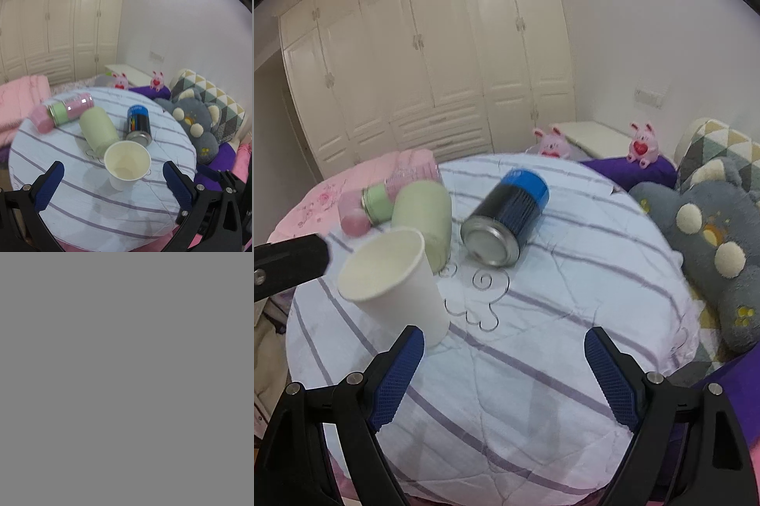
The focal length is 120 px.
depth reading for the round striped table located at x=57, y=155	24 cm
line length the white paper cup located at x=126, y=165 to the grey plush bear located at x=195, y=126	65 cm
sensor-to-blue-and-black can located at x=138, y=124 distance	28 cm
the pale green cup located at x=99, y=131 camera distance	24 cm
